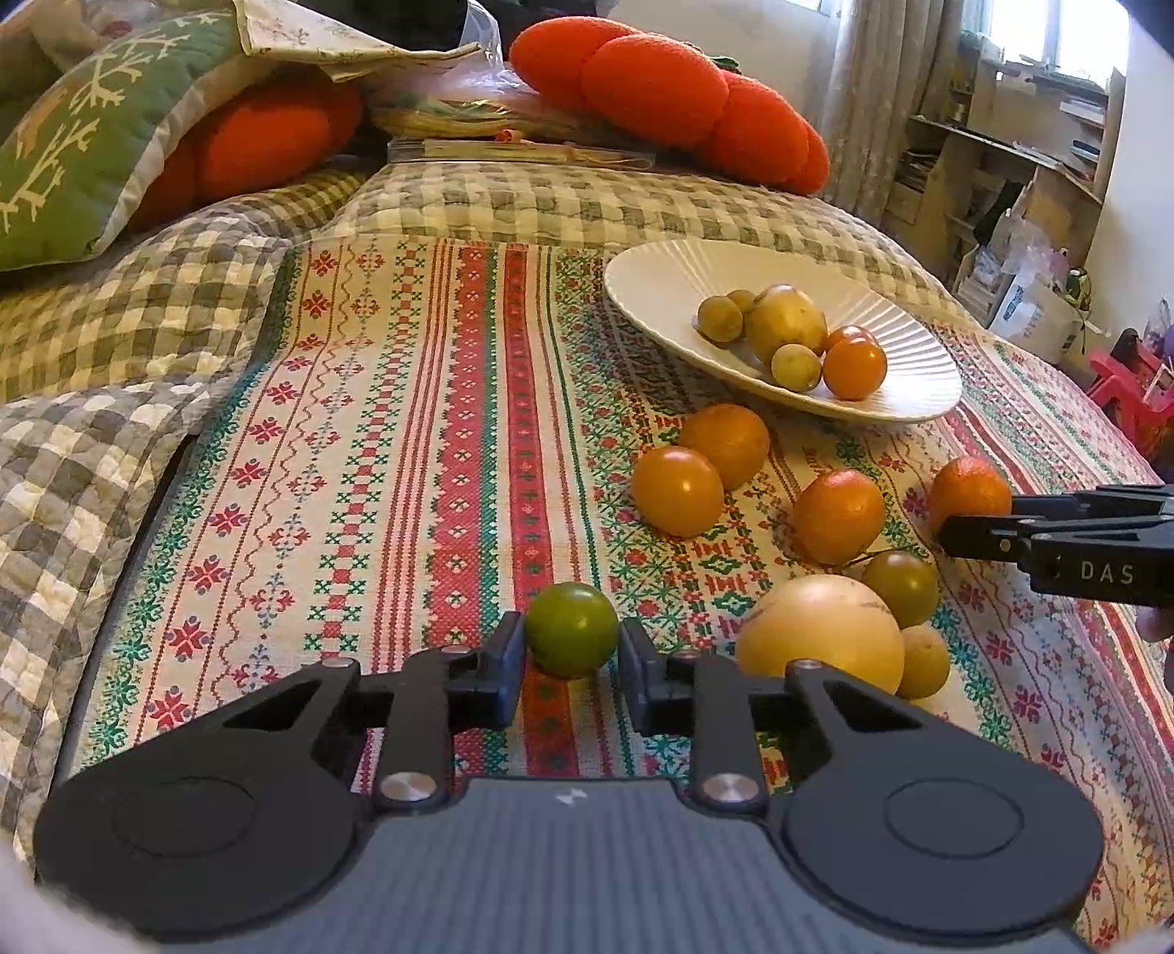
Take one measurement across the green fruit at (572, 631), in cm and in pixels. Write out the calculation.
Physical size ≈ 2.7 cm
Opposite edges: (556, 584), (588, 675)
Size in the image = √((588 - 556)² + (675 - 584)²) = 96 px
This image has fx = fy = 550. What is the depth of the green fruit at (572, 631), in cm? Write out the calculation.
Depth = focal length · physical size / size in the image = 550 · 2.7 / 96 = 15.5 cm
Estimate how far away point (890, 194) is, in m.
1.846
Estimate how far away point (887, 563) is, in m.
0.175
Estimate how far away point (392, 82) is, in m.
0.447
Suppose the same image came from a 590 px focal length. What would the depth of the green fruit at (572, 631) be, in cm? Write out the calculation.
Depth = focal length · physical size / size in the image = 590 · 2.7 / 96 = 16.6 cm
